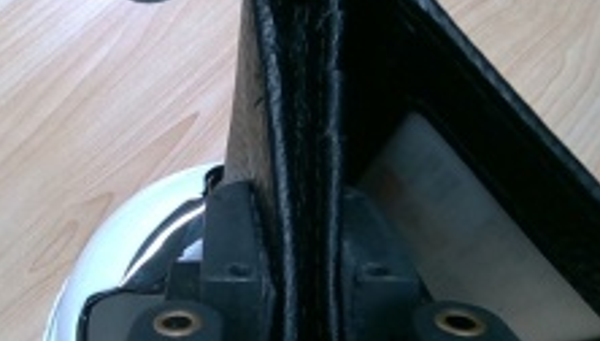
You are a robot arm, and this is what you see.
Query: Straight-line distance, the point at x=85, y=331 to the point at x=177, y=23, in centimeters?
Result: 25.3 centimeters or so.
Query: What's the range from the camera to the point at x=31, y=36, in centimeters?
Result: The point at x=31, y=36 sits about 37.1 centimeters away.
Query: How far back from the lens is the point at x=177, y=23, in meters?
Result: Roughly 0.385 meters.
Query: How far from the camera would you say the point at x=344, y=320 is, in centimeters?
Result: It's about 8.0 centimeters away.
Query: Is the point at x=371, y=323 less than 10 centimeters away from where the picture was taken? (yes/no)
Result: Yes.
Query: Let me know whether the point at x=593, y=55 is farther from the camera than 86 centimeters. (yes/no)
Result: No.
